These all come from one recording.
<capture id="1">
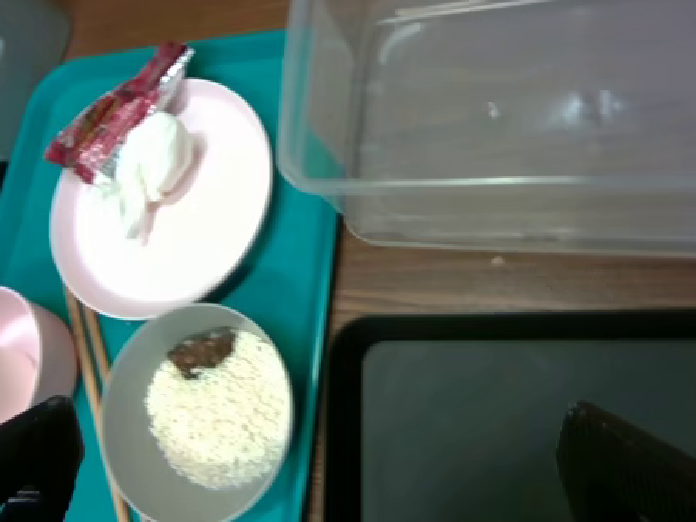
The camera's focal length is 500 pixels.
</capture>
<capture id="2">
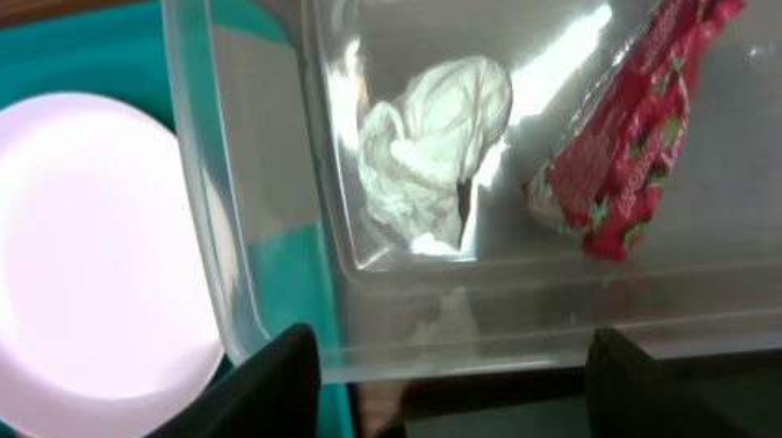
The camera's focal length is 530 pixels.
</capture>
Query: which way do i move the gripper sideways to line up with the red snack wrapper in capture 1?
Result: left
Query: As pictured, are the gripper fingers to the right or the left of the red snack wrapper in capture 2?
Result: left
